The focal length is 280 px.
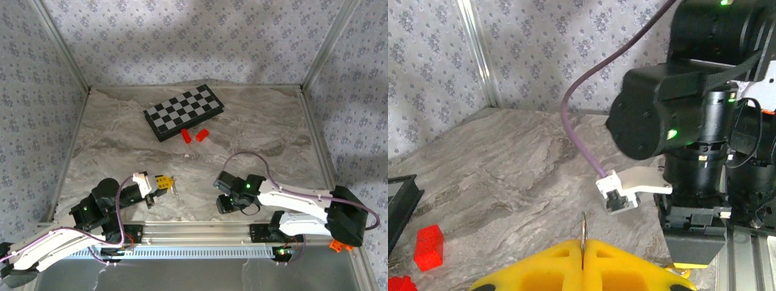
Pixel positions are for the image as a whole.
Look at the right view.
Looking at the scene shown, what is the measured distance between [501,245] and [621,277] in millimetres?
389

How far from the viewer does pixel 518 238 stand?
0.426 m

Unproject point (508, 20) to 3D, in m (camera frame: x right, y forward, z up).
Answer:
(-0.220, 0.834, 0.371)

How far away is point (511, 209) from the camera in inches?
19.10

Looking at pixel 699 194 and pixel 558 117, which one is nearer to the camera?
pixel 699 194

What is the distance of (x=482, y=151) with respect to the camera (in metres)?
0.675

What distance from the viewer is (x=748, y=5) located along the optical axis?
0.677 ft

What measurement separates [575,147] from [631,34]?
334 mm

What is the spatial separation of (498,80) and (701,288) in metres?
0.863

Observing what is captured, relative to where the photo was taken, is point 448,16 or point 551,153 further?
point 448,16

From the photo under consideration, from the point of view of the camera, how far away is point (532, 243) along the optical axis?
415 mm

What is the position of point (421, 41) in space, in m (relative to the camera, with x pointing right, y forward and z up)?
(-0.430, 0.742, 0.278)

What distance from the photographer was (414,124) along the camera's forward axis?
2.437ft

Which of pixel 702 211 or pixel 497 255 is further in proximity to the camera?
pixel 497 255

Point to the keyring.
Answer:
[584, 234]

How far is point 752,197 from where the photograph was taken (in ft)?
1.384

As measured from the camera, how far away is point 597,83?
32.59 inches

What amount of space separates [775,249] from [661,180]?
21.2 cm
